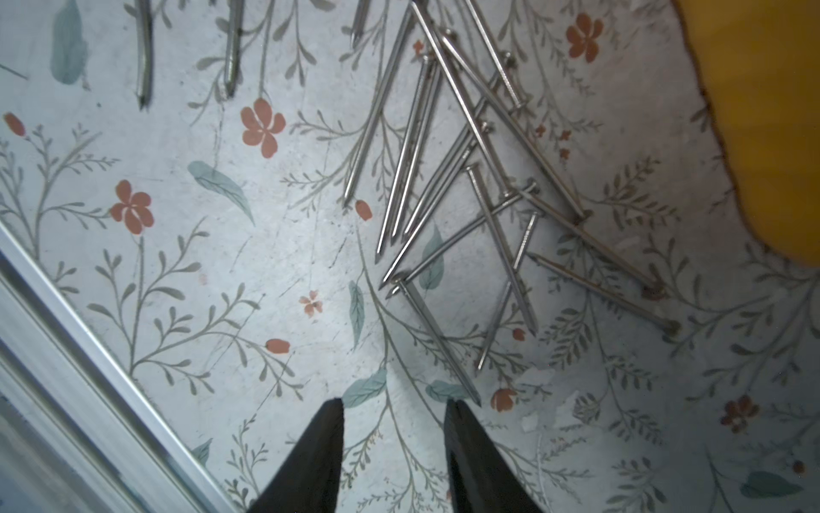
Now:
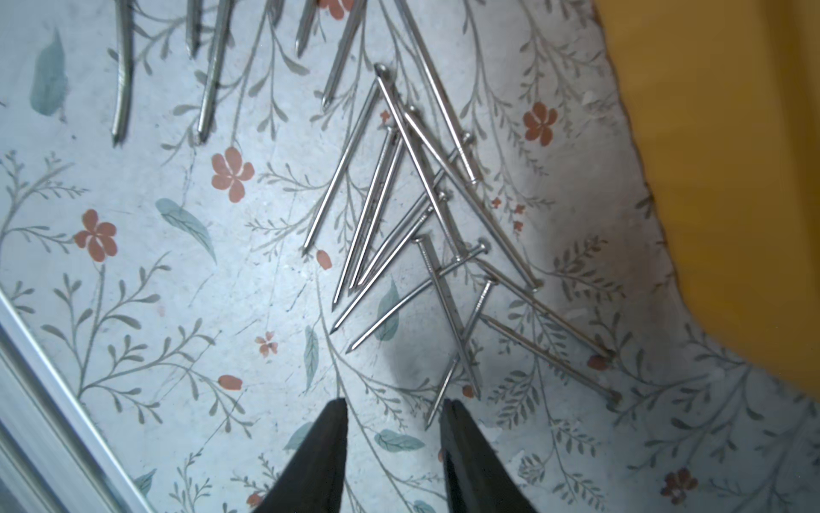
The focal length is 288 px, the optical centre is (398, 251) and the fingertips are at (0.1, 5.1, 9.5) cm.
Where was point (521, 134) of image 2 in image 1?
[564, 52]
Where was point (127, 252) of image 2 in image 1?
[164, 221]
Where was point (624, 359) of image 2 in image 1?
[680, 287]
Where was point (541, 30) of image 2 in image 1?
out of view
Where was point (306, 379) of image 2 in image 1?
[353, 336]
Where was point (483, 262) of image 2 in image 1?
[532, 197]
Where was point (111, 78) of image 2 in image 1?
[130, 36]
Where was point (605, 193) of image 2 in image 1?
[657, 109]
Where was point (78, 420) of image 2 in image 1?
[132, 397]
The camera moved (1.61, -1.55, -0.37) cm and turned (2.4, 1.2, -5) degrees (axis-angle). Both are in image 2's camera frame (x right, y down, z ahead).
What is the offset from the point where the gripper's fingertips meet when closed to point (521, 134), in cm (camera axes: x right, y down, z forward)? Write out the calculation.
In image 1: (564, 52)
Lens distortion: small
Corrected for the turn = (564, 52) rotated by (-2.4, -1.2, 5) degrees = (567, 86)
Parallax in y = 86 − 134 = -48 px
Pixels from centre = 86 − 251 = -165 px
Depth = (focal length × move down − pixels from centre × move ahead) ÷ parallax = (288 × (-1.55) − (-165) × (-0.37)) ÷ (-48) = (-446.4 − 61.05) ÷ (-48) = -507.45 ÷ (-48) = 10.6 cm
Right of the camera ≈ 4.6 cm
Down from the camera ≈ -4.0 cm
Offset = (right, down, depth) − fingertips = (4.6, -4.0, 10.6) − (0.1, 5.1, 9.5) = (4.5, -9.1, 1.1) cm
If I closed now, would that point be between the fingertips? no
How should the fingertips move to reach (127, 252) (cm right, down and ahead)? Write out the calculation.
In image 1: (164, 221)
Lens distortion: small
Corrected for the turn = (164, 221) rotated by (-2.4, -1.2, 5) degrees = (158, 212)
Parallax in y = 212 − 252 = -40 px
Pixels from centre = 212 − 251 = -39 px
Depth = (focal length × move down − pixels from centre × move ahead) ÷ parallax = (288 × (-1.55) − (-39) × (-0.37)) ÷ (-40) = (-446.4 − 14.43) ÷ (-40) = -460.83 ÷ (-40) = 11.5 cm
Right of the camera = (x − centre x) × depth ÷ focal length = (127 − 398) × 11.5 ÷ 288 = -10.8 cm
Down from the camera = (y − centre y) × depth ÷ focal length = (252 − 251) × 11.5 ÷ 288 = 0.0 cm
Offset = (right, down, depth) − fingertips = (-10.8, 0.0, 11.5) − (0.1, 5.1, 9.5) = (-10.9, -5.1, 2.0) cm
If I closed now, would that point be between the fingertips? no
